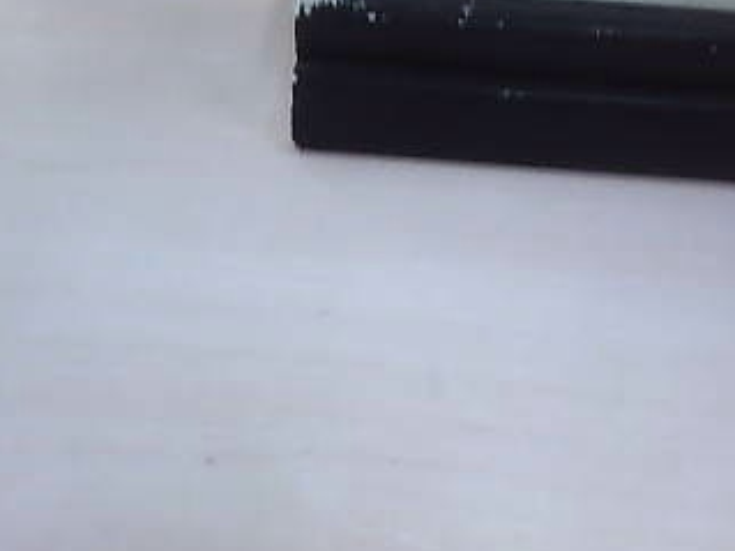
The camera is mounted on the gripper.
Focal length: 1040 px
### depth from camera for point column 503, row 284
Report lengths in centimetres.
Around 31.5 centimetres.

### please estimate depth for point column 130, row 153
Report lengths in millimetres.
Around 364 millimetres.

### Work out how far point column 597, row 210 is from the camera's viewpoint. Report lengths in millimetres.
Around 345 millimetres.

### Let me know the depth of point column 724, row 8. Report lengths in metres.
Around 0.351 metres.

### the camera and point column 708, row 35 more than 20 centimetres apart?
Yes.

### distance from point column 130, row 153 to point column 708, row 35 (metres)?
Around 0.199 metres.

